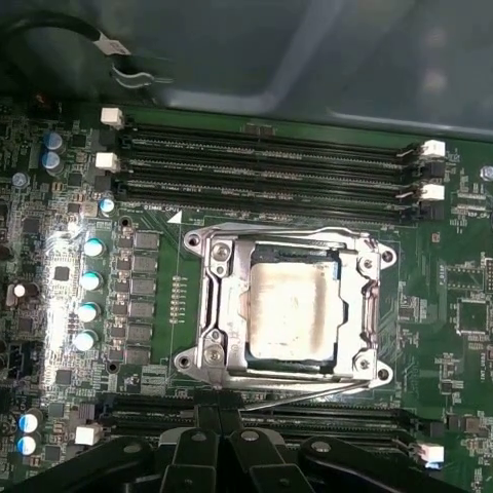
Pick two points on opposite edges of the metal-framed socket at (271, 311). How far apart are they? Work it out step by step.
Physical size ≈ 8.3 cm
Edges: (201, 308), (378, 316)
Apparent size = √((378 − 201)² + (316 − 308)²) = 177 px
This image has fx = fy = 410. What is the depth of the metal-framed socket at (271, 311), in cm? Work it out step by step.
Distance from the camera = focal length × physical size / apparent size = 410 × 8.3 / 177 = 19.2 cm
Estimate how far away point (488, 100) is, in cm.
17.0
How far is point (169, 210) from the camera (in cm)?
19.3
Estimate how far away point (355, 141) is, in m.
0.199
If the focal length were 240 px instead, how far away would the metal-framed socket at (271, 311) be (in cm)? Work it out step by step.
Distance from the camera = focal length × physical size / apparent size = 240 × 8.3 / 177 = 11.3 cm
